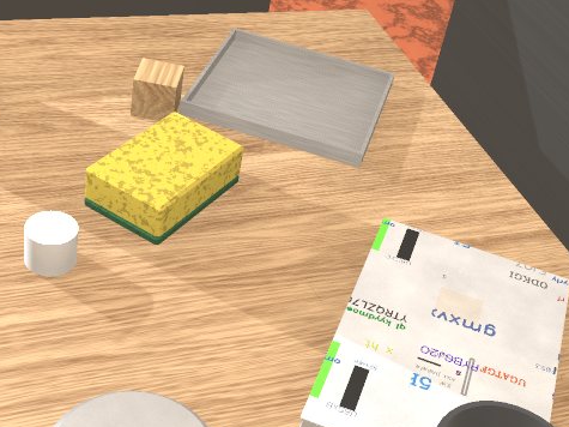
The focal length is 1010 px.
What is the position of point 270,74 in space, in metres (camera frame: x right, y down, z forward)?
(-0.012, -0.115, 0.839)

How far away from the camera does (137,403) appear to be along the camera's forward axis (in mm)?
511

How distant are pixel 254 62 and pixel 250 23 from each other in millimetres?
74

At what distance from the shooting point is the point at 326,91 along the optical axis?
0.833m

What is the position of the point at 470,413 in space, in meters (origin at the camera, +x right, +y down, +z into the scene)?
(0.088, 0.094, 0.481)

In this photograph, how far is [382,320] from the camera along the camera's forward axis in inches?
23.95

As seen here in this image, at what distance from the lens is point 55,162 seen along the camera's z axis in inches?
27.86

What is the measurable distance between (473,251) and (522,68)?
30.9 cm

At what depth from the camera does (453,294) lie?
2.090ft

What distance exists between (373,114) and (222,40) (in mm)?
156

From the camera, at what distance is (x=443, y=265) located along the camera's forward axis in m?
0.658

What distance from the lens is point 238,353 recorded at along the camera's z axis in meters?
0.596

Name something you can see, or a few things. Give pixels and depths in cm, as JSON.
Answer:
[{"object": "cube", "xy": [156, 89], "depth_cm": 75.0}, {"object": "sponge", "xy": [163, 176], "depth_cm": 66.3}, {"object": "tray", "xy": [290, 96], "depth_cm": 81.8}, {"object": "cap", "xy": [50, 242], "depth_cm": 60.5}]

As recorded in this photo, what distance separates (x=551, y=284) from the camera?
66.0 cm

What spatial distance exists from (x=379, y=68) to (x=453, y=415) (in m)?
0.465
